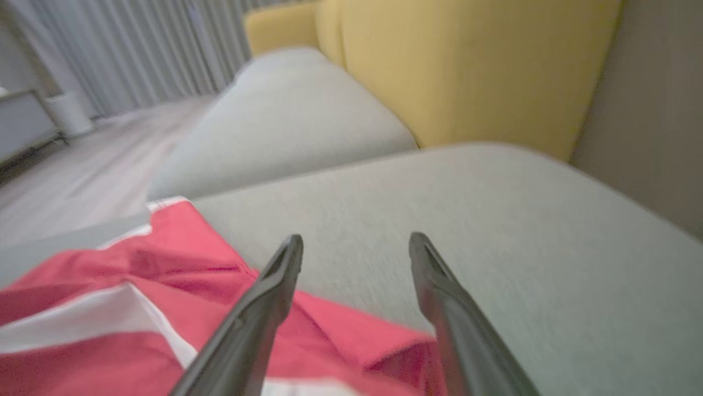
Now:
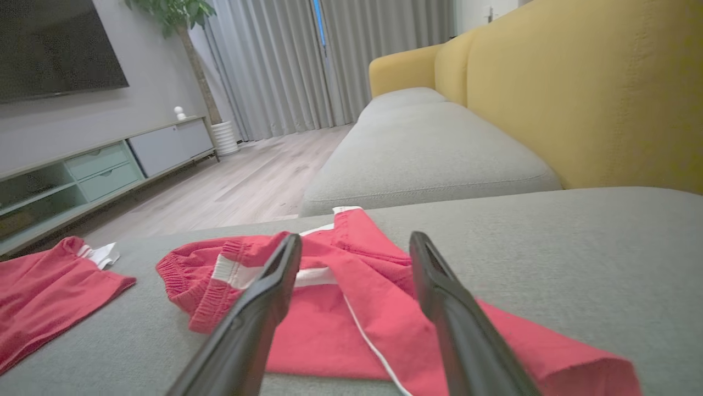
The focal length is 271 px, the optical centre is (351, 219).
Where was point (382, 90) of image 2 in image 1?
[262, 50]
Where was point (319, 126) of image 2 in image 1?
[199, 93]
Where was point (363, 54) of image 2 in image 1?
[238, 7]
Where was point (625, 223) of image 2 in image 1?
[448, 185]
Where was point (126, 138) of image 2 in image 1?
out of view
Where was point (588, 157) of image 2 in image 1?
[434, 118]
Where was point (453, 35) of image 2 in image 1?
out of view
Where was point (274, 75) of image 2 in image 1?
[127, 30]
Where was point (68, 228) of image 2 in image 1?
out of view
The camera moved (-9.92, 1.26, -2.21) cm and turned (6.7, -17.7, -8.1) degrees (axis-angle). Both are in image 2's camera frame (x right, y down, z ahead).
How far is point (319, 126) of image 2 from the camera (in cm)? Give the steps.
Same point in image 1: (199, 93)
Lens distortion: small
Without the rotation = (199, 93) rotated by (-6.7, 17.7, 8.1) degrees = (313, 128)
Parallax in x = 313 - 319 = -6 px, too small to triangulate
Depth by eye ≈ 363.4 cm
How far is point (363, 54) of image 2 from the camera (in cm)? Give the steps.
Same point in image 1: (238, 7)
Lens distortion: small
Without the rotation = (238, 7) rotated by (-6.7, 17.7, 8.1) degrees = (356, 58)
Parallax in x = 356 - 363 = -7 px, too small to triangulate
Depth by eye ≈ 316.0 cm
